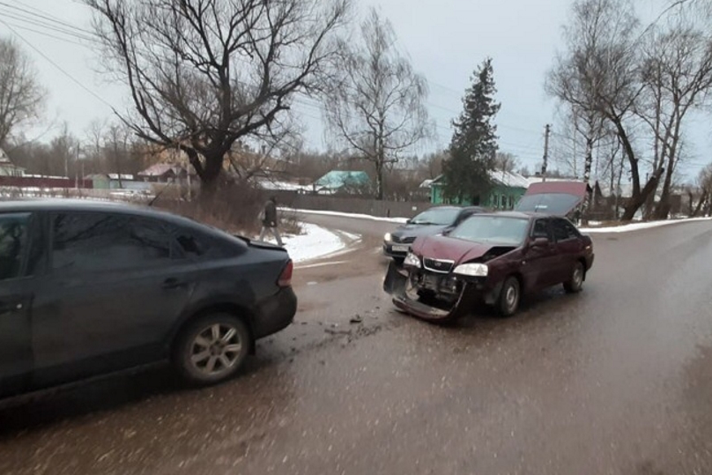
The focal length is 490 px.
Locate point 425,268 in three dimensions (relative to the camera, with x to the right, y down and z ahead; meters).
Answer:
(1.03, 0.45, 7.07)

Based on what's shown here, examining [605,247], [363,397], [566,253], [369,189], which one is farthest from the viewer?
[369,189]

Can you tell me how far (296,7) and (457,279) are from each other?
19.7 metres

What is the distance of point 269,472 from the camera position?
317cm

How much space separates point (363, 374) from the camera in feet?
16.1

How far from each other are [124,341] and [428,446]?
2.53m

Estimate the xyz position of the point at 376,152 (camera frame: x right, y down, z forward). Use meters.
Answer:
(2.09, -7.93, 45.94)

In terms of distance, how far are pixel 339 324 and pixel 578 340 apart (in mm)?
3145

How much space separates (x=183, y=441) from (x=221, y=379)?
3.43 feet

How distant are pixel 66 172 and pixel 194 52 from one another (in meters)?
63.6

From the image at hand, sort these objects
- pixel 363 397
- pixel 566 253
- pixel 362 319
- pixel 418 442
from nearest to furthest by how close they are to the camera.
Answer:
1. pixel 418 442
2. pixel 363 397
3. pixel 362 319
4. pixel 566 253

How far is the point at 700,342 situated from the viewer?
613 centimetres

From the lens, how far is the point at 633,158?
134 feet

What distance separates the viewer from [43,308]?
3.67 meters

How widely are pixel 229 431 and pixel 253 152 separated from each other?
23.1 metres

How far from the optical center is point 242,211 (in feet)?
69.3

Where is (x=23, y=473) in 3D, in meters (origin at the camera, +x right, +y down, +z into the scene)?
(-2.06, 1.48, 3.18)

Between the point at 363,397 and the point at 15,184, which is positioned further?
the point at 15,184

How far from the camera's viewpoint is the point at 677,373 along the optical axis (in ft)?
16.5

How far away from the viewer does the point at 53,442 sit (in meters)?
3.57

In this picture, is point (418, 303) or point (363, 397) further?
point (418, 303)

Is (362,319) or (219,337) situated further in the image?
(362,319)

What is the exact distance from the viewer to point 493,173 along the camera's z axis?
1793 inches
